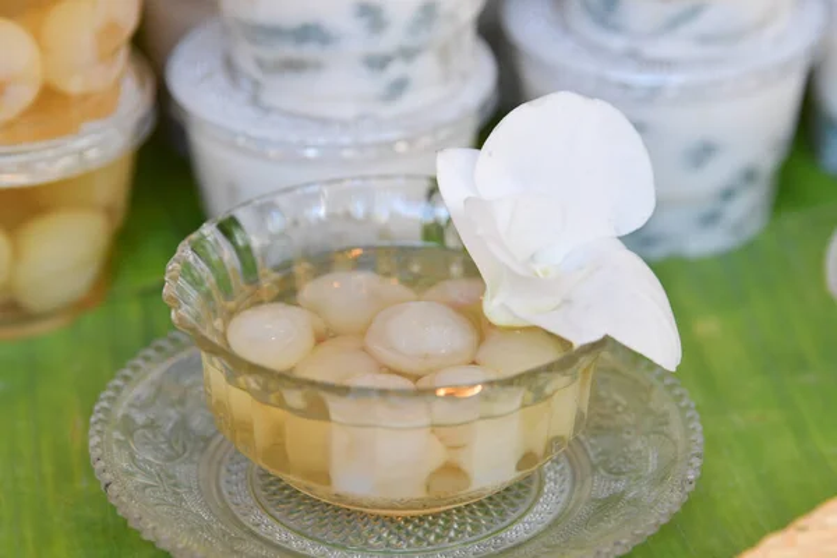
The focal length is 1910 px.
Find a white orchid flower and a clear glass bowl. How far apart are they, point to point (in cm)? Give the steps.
White orchid flower: at (562, 223), depth: about 43.3 cm
Clear glass bowl: at (364, 420), depth: about 40.8 cm
Gap across the image: about 6.1 cm
Depth gap = 43.3 - 40.8 = 2.5 cm
Total distance = sqrt(gap across the image^2 + depth gap^2) = sqrt(6.1^2 + 2.5^2) = 6.6 cm
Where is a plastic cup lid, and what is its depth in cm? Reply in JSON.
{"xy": [300, 131], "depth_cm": 53.9}
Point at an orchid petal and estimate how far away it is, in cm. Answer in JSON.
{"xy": [601, 302], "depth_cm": 42.5}
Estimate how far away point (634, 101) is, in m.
0.565
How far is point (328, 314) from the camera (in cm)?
45.3
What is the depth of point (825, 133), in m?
0.644
